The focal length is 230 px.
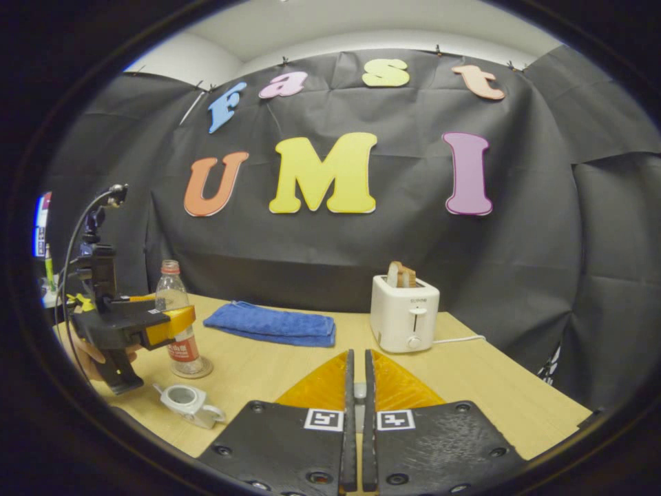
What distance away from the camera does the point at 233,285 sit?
728 millimetres

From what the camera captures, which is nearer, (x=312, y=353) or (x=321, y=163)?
(x=312, y=353)

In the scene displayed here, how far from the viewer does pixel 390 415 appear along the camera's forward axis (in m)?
0.058

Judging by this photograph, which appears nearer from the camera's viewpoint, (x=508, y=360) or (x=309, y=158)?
(x=508, y=360)

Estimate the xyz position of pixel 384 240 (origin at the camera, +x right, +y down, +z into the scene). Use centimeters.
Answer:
(15.1, -2.3, 61.2)

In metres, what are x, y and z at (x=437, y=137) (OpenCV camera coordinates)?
(0.323, -0.404, 0.563)

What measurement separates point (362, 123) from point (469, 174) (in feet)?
1.327

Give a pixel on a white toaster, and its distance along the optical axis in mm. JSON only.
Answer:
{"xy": [404, 313], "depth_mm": 393}

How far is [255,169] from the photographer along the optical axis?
0.733 metres

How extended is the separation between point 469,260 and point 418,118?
0.562 meters

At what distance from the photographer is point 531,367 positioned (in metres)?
0.409

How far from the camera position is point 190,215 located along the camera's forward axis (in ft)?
2.540

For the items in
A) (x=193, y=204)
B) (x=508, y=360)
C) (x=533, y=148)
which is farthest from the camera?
(x=193, y=204)

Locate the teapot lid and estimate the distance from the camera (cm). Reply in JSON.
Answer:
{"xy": [359, 394], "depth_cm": 8.3}

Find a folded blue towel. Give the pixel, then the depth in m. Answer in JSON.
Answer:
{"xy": [271, 324], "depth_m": 0.524}

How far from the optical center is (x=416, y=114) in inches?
23.36

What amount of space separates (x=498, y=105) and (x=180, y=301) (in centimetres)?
109.4

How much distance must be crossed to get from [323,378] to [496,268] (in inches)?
25.02

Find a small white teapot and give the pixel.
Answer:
(189, 403)

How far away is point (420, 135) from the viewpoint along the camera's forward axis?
583 mm

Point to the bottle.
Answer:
[171,289]

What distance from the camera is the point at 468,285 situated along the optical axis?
21.94 inches
